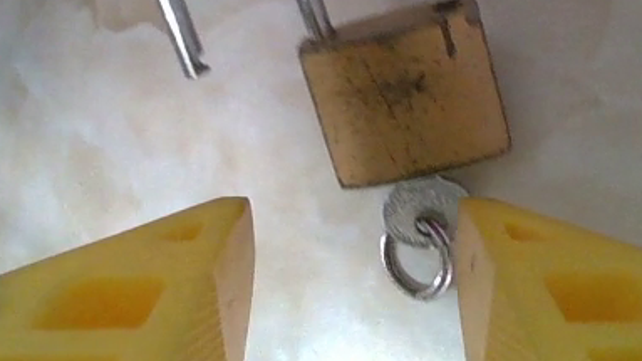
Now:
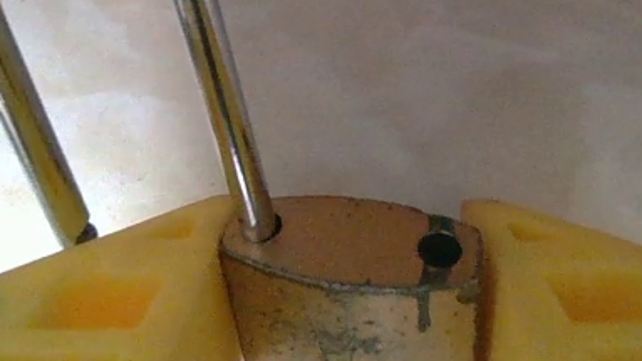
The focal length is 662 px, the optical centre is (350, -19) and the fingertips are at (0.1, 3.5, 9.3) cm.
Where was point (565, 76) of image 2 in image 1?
out of view
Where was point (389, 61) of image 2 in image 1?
out of view
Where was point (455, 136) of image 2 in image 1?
out of view
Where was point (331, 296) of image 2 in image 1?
[383, 44]
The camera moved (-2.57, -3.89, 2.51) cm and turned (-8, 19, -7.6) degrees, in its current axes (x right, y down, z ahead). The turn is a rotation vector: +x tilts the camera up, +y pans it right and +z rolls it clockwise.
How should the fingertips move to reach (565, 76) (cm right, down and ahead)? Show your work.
Match in image 1: out of view, so can't triangulate
Depth ≈ 9.4 cm
Right of the camera = (x - centre x) · depth / focal length = (565 - 350) · 9.4 / 662 = 3.1 cm
Down from the camera = (y - centre y) · depth / focal length = (76 - (-19)) · 9.4 / 662 = 1.3 cm
From the fingertips = (right, down, depth) - fingertips = (3.1, 1.3, 9.4) - (0.1, 3.5, 9.3) = (3.0, -2.2, 0.1) cm
Between the fingers? no
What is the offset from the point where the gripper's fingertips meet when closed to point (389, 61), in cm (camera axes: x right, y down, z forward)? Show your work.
Match in image 1: out of view, so can't triangulate
Depth ≈ 9.9 cm
Right of the camera = (x - centre x) · depth / focal length = (389 - 350) · 9.9 / 662 = 0.6 cm
Down from the camera = (y - centre y) · depth / focal length = (61 - (-19)) · 9.9 / 662 = 1.2 cm
From the fingertips = (right, down, depth) - fingertips = (0.6, 1.2, 9.9) - (0.1, 3.5, 9.3) = (0.5, -2.3, 0.6) cm
Between the fingers? no
